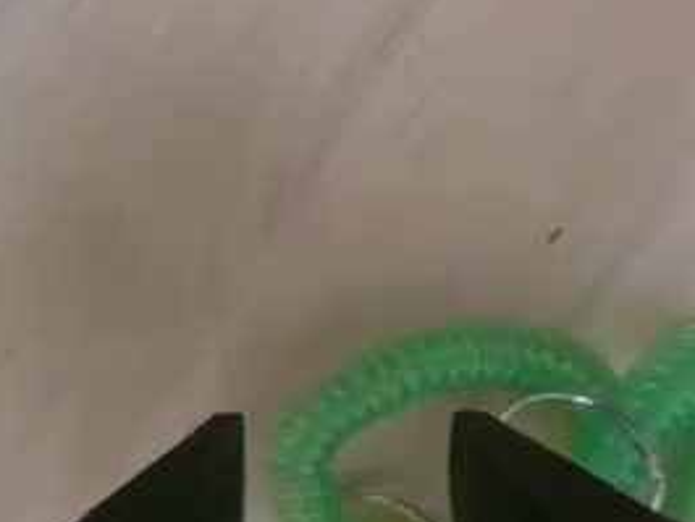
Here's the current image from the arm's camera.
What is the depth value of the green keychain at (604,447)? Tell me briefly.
Around 12.3 cm.
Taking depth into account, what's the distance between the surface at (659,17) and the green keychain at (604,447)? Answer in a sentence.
That's roughly 6.1 cm.
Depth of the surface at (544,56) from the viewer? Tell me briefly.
Depth: 12.4 cm.
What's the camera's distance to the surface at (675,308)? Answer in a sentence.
That's 13.6 cm.
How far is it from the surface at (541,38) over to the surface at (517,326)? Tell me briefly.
Somewhere around 4.1 cm.
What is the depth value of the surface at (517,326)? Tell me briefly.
12.7 cm or so.
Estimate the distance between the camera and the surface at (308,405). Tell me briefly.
12.1 cm, roughly.
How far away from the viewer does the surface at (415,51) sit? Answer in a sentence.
That's 11.9 cm.
